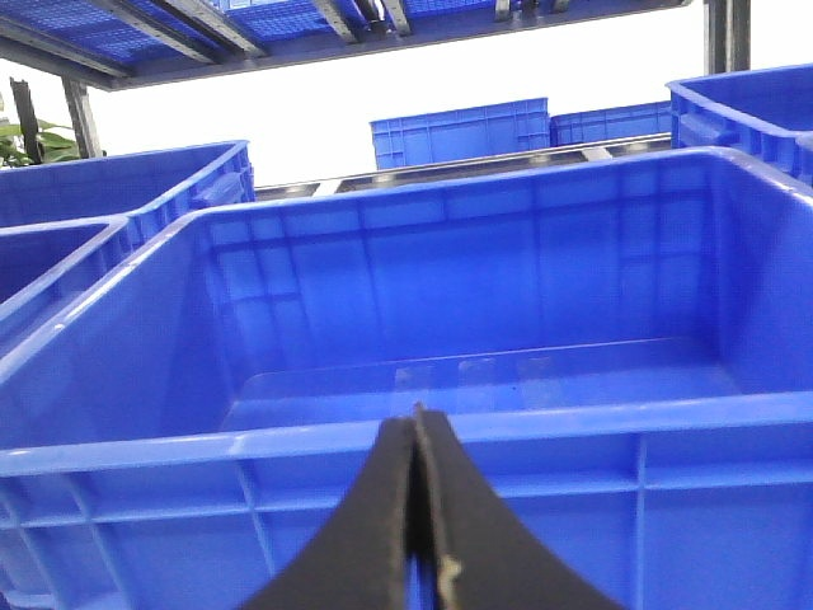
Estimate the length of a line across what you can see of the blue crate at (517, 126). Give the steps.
Actual size ≈ 42.3 cm
Edges: (375, 146), (547, 122)
Apparent size = √((547 − 375)² + (146 − 122)²) = 174 px
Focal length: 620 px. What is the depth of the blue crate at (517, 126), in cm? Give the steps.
Depth = focal length × actual size / apparent size = 620 × 42.3 / 174 = 150.7 cm
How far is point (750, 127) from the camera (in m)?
0.534
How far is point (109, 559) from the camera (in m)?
0.247
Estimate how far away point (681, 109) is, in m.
0.714
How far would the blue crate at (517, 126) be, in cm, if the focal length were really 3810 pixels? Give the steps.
Depth = focal length × actual size / apparent size = 3810 × 42.3 / 174 = 926.2 cm
